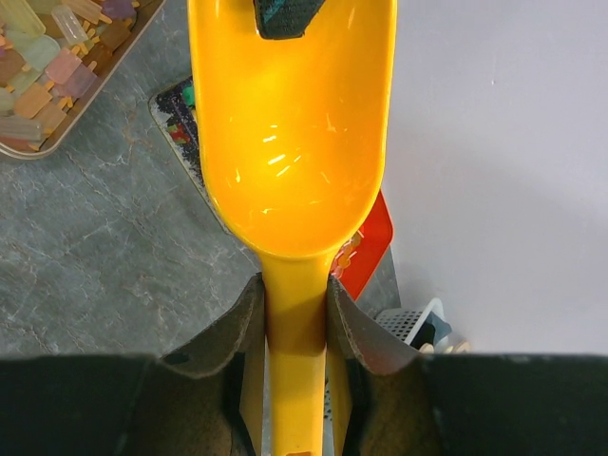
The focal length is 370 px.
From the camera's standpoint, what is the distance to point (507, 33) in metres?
0.473

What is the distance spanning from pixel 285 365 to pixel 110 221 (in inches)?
10.09

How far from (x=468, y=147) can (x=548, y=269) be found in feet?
0.762

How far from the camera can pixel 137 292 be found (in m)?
0.350

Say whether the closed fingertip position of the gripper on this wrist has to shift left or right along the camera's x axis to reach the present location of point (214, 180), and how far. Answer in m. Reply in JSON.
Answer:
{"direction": "left", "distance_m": 0.025}

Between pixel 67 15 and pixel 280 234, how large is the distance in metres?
0.292

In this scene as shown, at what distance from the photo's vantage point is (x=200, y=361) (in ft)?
0.224

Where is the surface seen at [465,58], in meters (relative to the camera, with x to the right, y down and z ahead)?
(0.227, -0.239, 0.515)

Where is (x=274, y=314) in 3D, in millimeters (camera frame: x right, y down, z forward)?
(-10, 30, 129)

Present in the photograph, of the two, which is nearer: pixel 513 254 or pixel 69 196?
pixel 69 196

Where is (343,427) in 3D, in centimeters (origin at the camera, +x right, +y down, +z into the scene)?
(1.0, 4.9, 9.1)

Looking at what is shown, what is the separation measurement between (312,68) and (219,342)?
8.3 cm

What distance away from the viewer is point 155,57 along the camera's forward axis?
0.347 m

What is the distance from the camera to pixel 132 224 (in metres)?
0.342

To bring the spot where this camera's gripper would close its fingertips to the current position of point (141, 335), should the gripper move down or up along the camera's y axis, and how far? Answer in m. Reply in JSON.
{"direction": "down", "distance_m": 0.082}

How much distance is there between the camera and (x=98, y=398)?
1.23 inches

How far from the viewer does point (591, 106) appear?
0.459 m

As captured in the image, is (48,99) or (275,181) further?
(48,99)

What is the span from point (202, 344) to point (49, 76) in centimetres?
29.5

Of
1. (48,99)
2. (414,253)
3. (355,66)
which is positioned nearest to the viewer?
(355,66)

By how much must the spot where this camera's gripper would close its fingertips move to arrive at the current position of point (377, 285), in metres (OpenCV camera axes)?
(0.144, 0.085, 0.553)

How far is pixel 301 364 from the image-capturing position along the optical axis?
0.448 feet

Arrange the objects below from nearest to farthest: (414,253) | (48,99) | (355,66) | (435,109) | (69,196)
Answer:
(355,66), (48,99), (69,196), (435,109), (414,253)

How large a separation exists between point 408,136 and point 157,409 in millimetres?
632

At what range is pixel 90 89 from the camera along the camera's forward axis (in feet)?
0.941

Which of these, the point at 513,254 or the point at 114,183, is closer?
the point at 114,183

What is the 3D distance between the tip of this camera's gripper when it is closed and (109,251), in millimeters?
247
